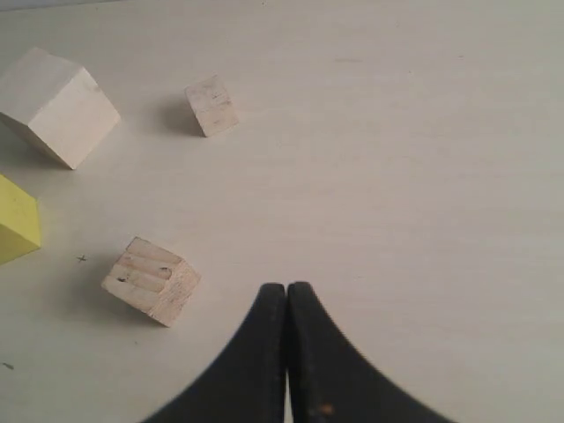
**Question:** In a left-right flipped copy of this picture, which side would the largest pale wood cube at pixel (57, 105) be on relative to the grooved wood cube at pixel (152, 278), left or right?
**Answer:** Right.

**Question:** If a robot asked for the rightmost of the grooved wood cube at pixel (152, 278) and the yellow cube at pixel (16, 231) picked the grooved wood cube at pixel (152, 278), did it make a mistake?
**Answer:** No.

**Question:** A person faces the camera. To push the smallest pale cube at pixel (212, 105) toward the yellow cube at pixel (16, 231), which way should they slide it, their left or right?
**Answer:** Right.

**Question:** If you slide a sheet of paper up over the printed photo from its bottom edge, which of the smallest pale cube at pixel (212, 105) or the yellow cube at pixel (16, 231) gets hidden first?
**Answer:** The yellow cube.

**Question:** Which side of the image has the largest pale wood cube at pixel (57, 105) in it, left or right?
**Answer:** Left.

